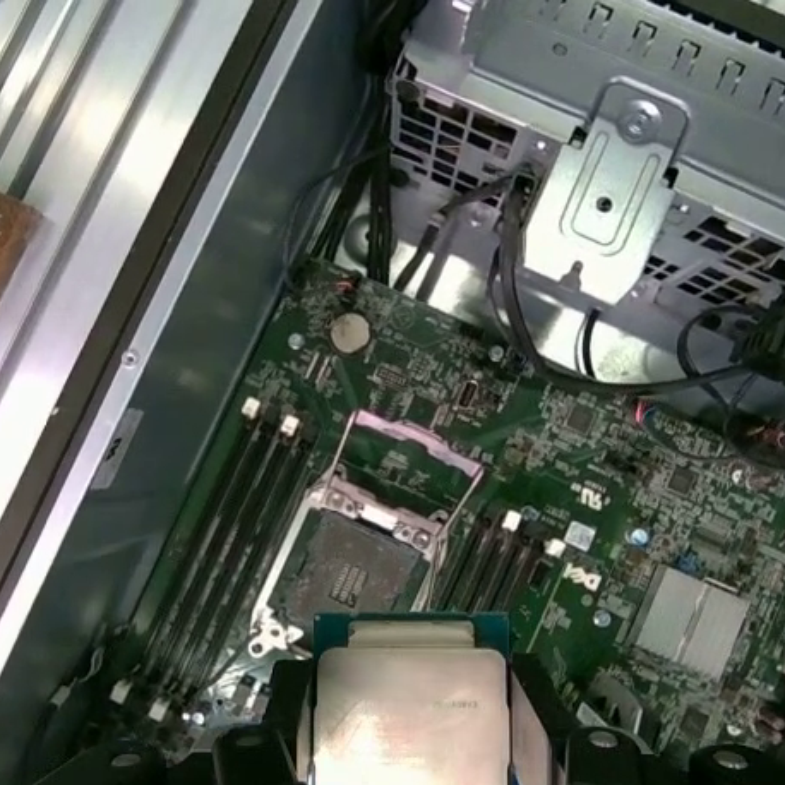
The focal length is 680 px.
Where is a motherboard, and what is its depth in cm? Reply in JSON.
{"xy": [396, 467], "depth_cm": 33.9}
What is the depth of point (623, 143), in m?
0.265
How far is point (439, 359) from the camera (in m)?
0.343
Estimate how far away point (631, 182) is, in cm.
26.4
